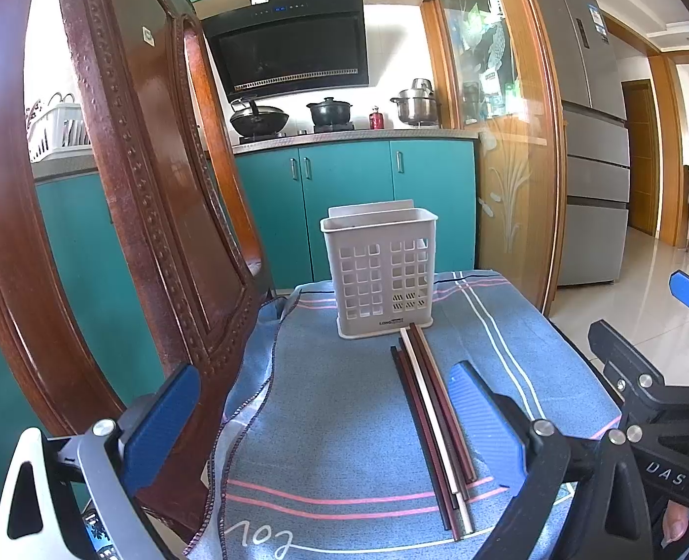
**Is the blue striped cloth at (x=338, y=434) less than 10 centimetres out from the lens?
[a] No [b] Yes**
a

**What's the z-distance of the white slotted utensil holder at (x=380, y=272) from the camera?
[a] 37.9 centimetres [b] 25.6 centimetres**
a

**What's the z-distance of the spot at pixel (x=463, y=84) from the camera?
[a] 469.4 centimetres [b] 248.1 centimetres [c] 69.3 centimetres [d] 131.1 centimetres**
d

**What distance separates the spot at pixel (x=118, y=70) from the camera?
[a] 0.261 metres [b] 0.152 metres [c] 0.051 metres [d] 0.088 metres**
b

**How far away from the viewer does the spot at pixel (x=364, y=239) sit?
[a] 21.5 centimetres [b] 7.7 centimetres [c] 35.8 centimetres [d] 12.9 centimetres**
c

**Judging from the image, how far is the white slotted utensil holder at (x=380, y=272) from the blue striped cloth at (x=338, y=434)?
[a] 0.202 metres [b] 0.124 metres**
a

